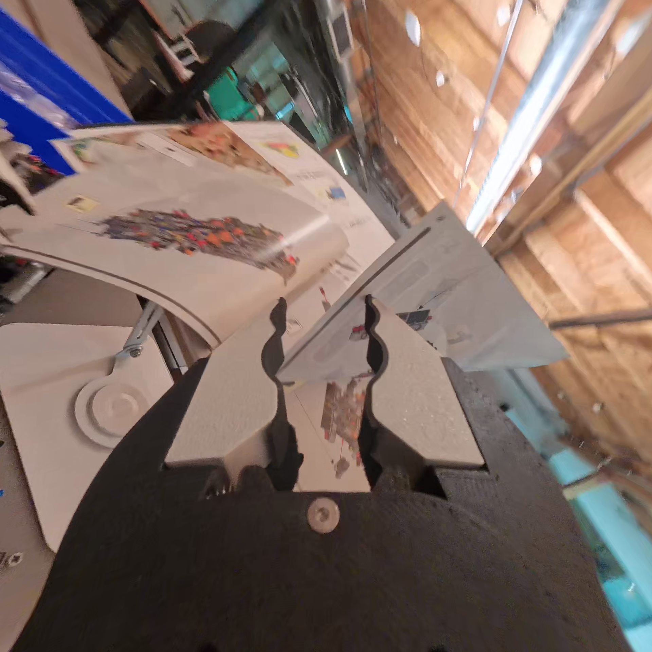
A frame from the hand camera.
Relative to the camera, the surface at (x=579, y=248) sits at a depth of 345.6 centimetres.
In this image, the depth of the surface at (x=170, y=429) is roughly 6.8 centimetres.
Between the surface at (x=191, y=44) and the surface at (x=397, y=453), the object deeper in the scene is the surface at (x=191, y=44).
